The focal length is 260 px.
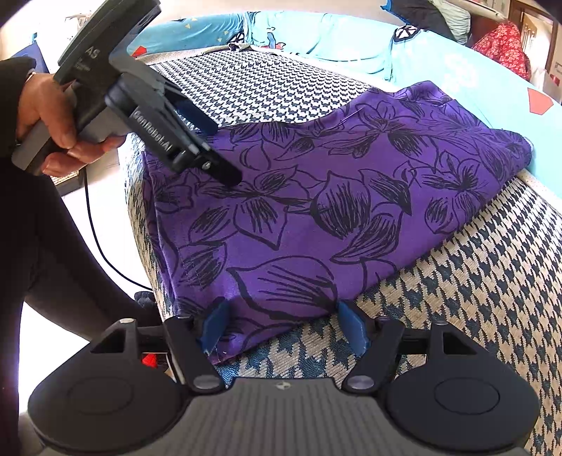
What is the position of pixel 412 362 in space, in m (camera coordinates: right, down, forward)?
(0.074, 0.067, 0.124)

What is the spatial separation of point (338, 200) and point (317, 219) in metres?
0.028

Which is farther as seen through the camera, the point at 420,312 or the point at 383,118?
the point at 383,118

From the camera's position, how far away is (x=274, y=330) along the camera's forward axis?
5.82 inches

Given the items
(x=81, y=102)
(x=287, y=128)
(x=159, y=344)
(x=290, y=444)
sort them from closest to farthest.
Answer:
1. (x=290, y=444)
2. (x=159, y=344)
3. (x=81, y=102)
4. (x=287, y=128)

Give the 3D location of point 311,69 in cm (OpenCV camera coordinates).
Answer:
(7.3, -44.7, 56.2)

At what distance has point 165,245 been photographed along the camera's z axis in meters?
0.183

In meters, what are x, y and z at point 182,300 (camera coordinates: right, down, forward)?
(-0.065, 0.036, 0.158)

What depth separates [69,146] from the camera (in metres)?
0.143

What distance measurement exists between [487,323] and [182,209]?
26.1cm

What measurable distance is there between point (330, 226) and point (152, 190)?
0.540 feet

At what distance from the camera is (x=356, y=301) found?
16.6 centimetres

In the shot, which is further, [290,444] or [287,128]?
[287,128]

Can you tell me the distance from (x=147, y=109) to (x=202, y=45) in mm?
969

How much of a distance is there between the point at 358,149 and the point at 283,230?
14.0 centimetres

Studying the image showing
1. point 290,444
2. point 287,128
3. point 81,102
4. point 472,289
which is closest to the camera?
point 290,444

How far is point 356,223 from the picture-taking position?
7.71 inches

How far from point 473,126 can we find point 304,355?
0.426 m

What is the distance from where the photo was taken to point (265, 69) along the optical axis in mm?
566

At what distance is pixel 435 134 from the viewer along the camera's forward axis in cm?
25.0

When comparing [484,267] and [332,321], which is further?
[484,267]

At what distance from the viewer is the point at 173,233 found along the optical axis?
0.621ft

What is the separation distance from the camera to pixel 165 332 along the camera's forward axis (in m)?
0.081
